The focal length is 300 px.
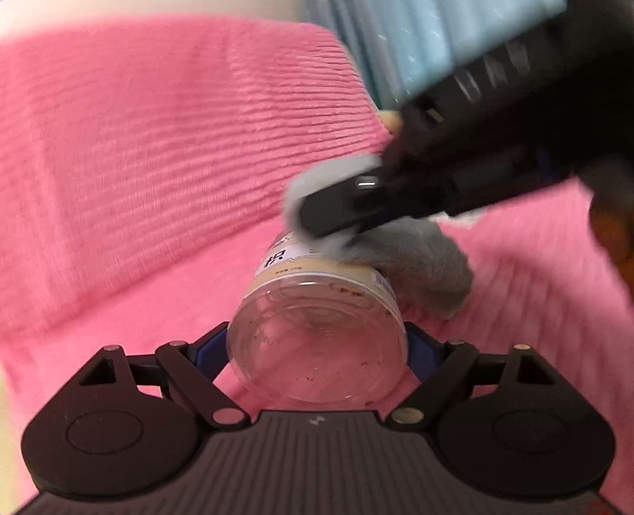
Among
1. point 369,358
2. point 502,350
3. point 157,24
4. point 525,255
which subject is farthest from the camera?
point 157,24

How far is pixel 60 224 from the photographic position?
0.27 m

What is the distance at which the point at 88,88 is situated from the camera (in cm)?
26.9

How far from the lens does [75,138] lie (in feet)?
0.88

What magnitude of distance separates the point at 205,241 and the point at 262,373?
0.33 metres

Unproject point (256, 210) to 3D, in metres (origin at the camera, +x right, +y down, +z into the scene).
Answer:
(-0.092, -0.071, 0.457)

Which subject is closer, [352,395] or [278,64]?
[352,395]

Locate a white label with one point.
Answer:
[280, 257]

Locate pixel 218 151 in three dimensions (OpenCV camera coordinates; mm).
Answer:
(-145, -155, 410)

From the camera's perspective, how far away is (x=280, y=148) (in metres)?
0.49

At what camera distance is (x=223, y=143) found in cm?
41.7

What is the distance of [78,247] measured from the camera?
28.6 cm

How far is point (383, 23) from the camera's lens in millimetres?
662

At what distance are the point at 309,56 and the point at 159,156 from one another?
1.415 ft

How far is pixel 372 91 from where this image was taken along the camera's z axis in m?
0.76

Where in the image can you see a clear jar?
[318,336]

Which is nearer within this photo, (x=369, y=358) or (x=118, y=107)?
(x=369, y=358)

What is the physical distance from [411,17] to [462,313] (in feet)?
2.91

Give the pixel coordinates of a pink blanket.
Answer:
[114, 284]

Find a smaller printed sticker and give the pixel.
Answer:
(379, 280)

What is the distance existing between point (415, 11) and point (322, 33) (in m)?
0.30
